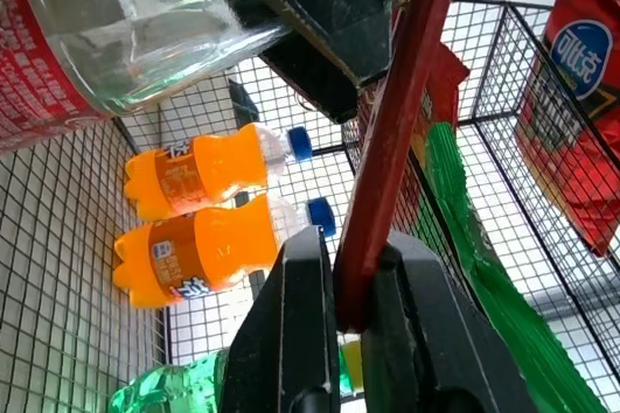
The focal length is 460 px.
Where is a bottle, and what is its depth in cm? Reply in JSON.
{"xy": [192, 175], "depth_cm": 38.0}
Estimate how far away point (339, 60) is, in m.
0.075
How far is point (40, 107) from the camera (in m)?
0.094
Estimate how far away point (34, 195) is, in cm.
25.0
